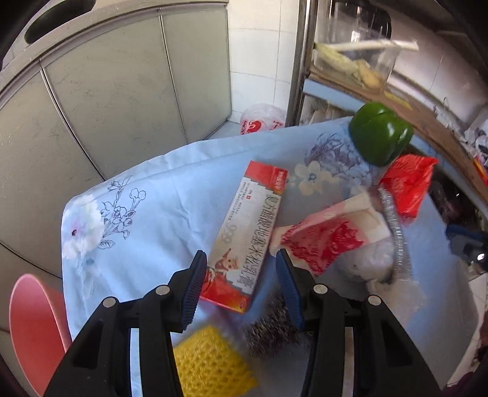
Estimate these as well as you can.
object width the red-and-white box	38 millimetres
